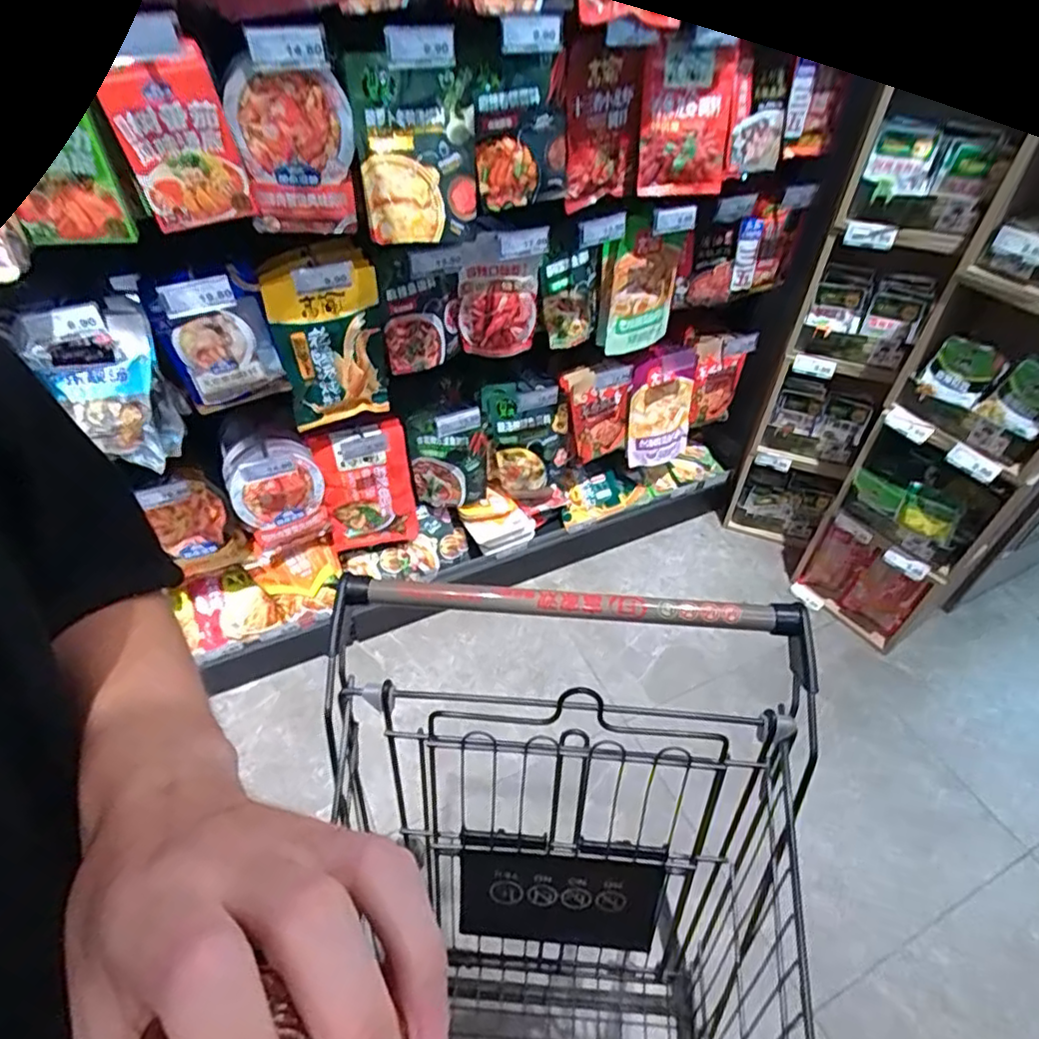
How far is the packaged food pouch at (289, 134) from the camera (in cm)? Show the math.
Edge pixels: (289, 67), (289, 233)
Physical size ≈ 24.3 cm
Size in pixels = 233 − 67 = 166 px
Focal length ≈ 610 px
Depth = focal length × physical size / size in pixels = 610 × 24.3 / 166 = 89.3 cm
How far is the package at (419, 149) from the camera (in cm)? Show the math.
Edge pixels: (381, 52), (398, 246)
Physical size ≈ 29.1 cm
Size in pixels = √((398 − 381)² + (246 − 52)²) = 195 px
Depth = focal length × physical size / size in pixels = 610 × 29.1 / 195 = 91.0 cm
